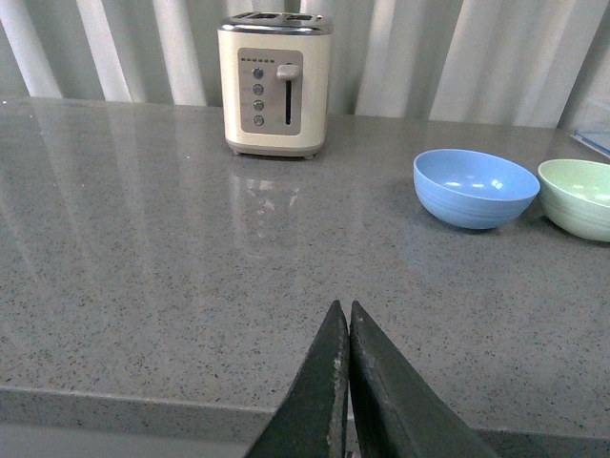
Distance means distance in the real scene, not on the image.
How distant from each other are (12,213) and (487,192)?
1.792 feet

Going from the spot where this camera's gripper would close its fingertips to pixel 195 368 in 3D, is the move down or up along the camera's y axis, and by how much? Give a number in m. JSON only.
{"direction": "down", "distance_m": 0.069}

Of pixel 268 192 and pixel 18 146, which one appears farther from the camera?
pixel 18 146

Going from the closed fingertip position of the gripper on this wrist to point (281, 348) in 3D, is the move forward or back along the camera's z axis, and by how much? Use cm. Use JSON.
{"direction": "forward", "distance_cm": 17.1}

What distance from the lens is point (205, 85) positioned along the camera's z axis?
2.601 ft

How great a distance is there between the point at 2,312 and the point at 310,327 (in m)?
0.238

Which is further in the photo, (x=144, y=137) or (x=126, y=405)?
(x=144, y=137)

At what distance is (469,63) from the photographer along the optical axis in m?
0.729

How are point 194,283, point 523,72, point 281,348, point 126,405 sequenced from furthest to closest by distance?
point 523,72
point 194,283
point 281,348
point 126,405

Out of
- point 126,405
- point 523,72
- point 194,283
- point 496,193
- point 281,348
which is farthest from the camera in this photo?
point 523,72

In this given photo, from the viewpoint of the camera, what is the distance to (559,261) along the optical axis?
1.232 feet

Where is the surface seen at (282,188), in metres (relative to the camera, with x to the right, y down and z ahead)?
(-0.029, -0.059, 0.490)

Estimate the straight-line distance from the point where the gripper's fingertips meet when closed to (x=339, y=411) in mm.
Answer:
40

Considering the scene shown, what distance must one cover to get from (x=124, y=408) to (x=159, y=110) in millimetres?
676

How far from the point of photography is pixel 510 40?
70.8cm

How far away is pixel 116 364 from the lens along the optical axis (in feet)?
0.841

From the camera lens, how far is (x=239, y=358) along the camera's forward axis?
10.39 inches

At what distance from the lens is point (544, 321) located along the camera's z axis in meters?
0.306

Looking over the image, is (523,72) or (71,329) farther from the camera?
(523,72)

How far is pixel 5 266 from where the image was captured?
33.7 centimetres

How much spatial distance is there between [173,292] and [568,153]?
694mm

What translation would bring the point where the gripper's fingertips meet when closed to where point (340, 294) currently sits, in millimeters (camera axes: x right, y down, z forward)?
(21, 29, 221)

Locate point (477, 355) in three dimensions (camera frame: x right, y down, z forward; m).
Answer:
(0.125, 0.087, 0.274)

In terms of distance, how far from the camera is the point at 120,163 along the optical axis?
54.1 centimetres

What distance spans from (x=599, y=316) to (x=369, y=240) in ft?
0.673

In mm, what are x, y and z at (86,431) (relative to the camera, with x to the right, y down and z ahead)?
(-144, 130, 248)

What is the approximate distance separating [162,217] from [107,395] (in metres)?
0.220
